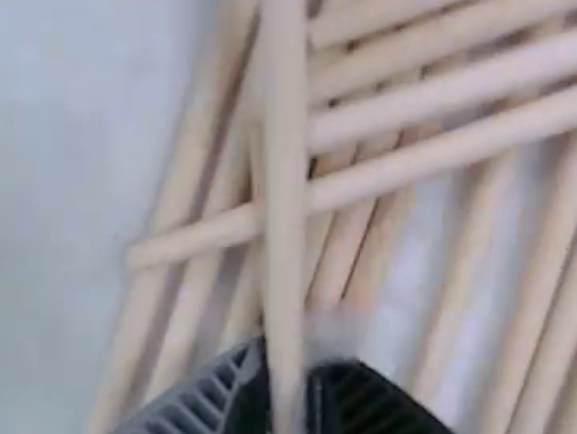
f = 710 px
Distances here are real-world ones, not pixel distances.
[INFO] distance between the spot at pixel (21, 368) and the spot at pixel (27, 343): 6 mm
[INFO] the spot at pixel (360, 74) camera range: 106 mm
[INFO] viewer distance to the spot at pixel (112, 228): 124 mm
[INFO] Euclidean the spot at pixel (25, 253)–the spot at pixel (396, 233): 65 mm
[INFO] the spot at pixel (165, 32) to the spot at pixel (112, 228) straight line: 35 mm
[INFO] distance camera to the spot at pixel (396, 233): 119 mm
